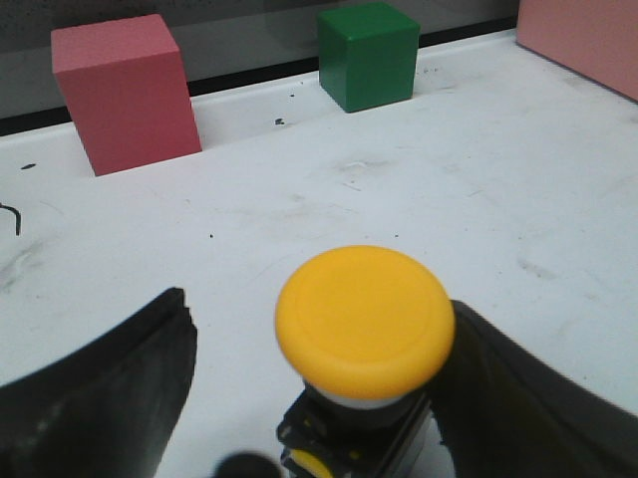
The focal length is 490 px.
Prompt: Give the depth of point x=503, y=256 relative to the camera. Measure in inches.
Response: Around 8.5 inches

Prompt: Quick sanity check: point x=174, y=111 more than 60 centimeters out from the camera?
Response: No

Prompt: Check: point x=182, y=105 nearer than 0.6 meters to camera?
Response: Yes

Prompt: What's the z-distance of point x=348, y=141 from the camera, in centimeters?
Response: Around 29.2 centimeters

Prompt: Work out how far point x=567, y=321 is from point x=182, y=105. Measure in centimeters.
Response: Around 21.0 centimeters

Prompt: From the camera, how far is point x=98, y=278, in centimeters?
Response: Around 21.2 centimeters

